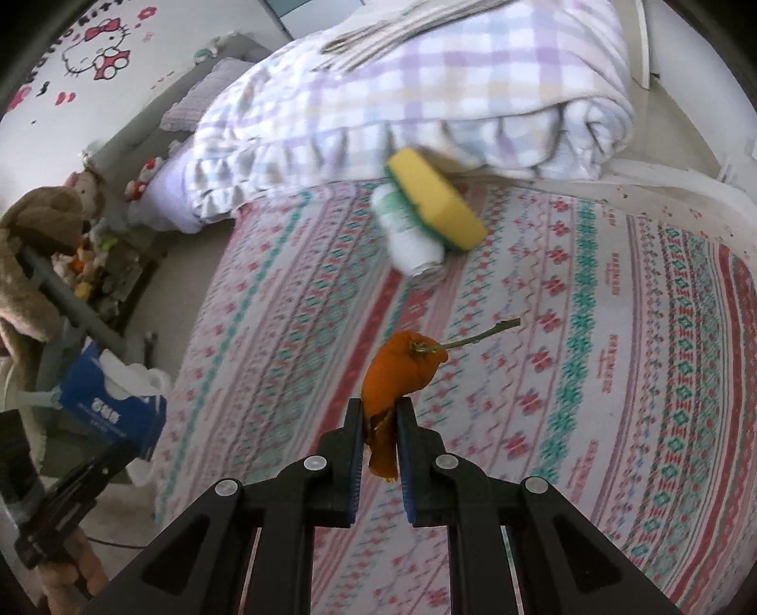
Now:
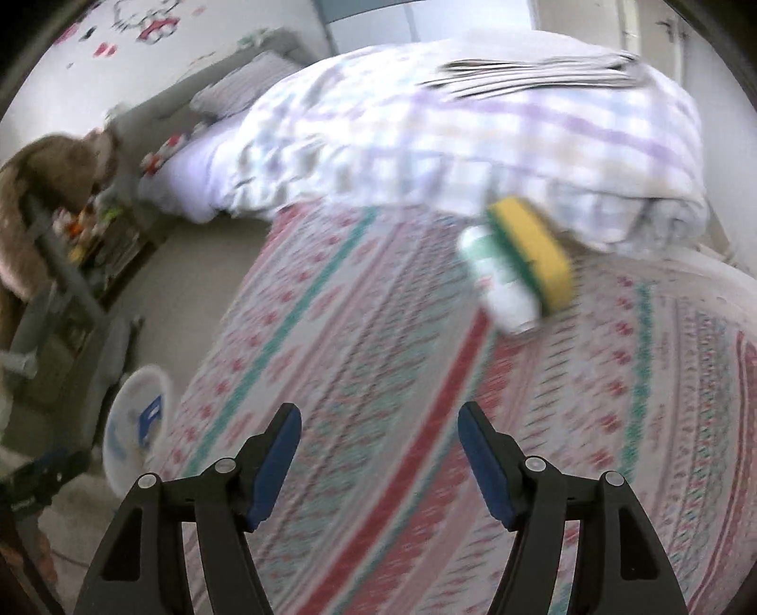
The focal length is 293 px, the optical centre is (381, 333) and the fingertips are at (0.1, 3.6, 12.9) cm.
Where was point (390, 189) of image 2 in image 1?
[310, 172]
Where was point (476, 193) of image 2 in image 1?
[374, 156]
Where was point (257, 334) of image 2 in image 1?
[222, 323]
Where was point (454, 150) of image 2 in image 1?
[350, 121]
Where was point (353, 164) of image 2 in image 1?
[278, 158]
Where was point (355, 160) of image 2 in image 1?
[279, 154]
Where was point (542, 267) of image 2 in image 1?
[426, 209]
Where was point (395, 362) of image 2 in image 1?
[320, 324]
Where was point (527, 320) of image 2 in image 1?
[423, 264]
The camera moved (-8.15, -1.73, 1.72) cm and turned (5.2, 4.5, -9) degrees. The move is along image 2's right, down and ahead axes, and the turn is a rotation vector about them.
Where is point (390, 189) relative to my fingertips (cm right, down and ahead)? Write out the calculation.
Match in image 1: (310, 172)
Lens distortion: too large to triangulate
Depth ≈ 26.8 cm
Right of the camera ≈ 0.9 cm
Down from the camera ≈ -14.3 cm
Offset = (right, down, depth) - fingertips = (0.9, -14.3, 26.8) - (0.1, 3.6, 12.9) = (0.8, -17.9, 13.9) cm
Between the fingers? no
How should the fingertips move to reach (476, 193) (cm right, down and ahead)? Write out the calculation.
Match in image 1: (374, 156)
Lens distortion: too large to triangulate
Depth ≈ 21.9 cm
Right of the camera ≈ 8.1 cm
Down from the camera ≈ -11.8 cm
Offset = (right, down, depth) - fingertips = (8.1, -11.8, 21.9) - (0.1, 3.6, 12.9) = (8.0, -15.4, 9.0) cm
Between the fingers? no
